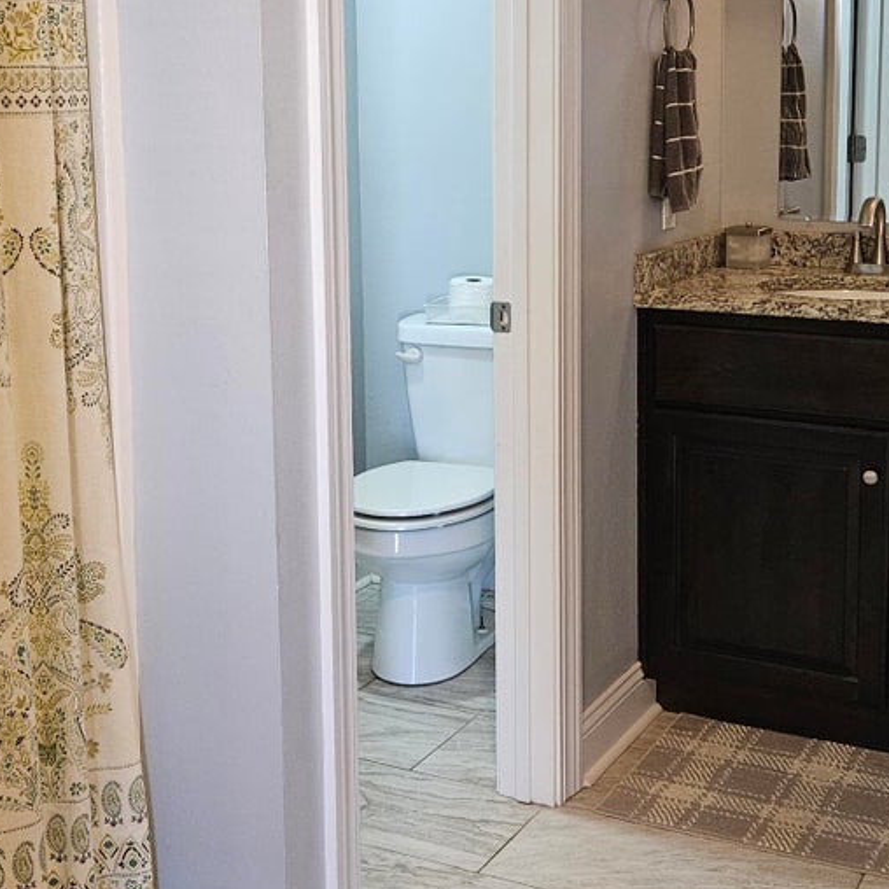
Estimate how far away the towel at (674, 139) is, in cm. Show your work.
Endpoints: (674, 47), (674, 212)
Real size ≈ 34.3 cm
Apparent size = 212 - 47 = 165 px
Focal length ≈ 1590 px
Distance = focal length * real size / apparent size = 1590 * 34.3 / 165 = 330.5 cm
